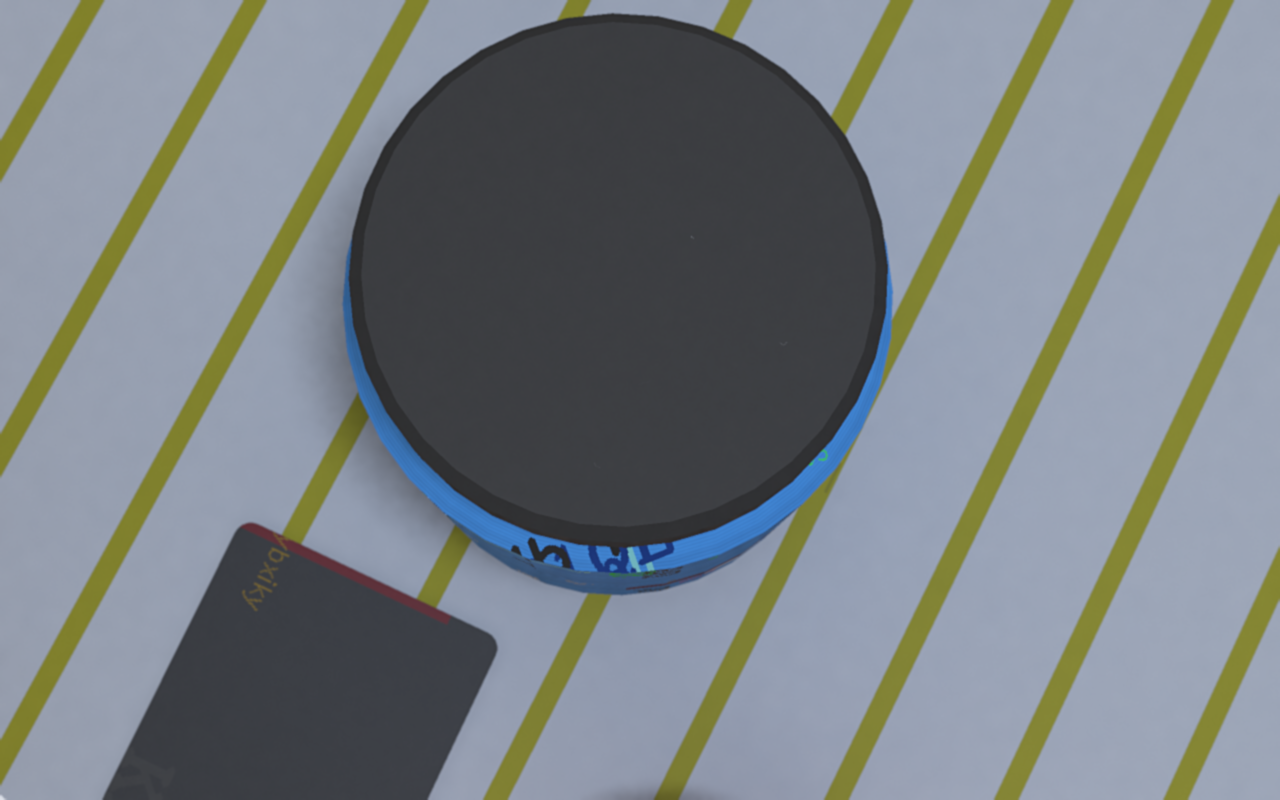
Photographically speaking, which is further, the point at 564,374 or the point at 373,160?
the point at 373,160

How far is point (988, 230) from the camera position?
376 mm

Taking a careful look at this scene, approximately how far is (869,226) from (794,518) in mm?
108

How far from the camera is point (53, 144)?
37.6cm

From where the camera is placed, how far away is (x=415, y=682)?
36.1 centimetres

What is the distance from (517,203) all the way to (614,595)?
4.53 inches

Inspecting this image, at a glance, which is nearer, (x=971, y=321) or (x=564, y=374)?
(x=564, y=374)

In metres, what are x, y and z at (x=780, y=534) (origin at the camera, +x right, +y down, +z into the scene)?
(0.026, 0.025, 0.367)

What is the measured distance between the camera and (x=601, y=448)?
0.871ft

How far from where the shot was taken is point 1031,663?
364 mm

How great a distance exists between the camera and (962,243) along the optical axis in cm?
37.6

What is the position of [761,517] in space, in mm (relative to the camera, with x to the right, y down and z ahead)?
(18, 17, 283)

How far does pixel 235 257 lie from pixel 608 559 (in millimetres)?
127

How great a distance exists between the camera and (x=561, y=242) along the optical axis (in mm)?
269

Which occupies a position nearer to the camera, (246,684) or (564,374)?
(564,374)

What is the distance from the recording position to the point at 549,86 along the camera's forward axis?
272mm

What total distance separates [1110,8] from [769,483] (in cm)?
16.4

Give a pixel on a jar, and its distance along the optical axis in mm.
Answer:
(617,300), 268 mm
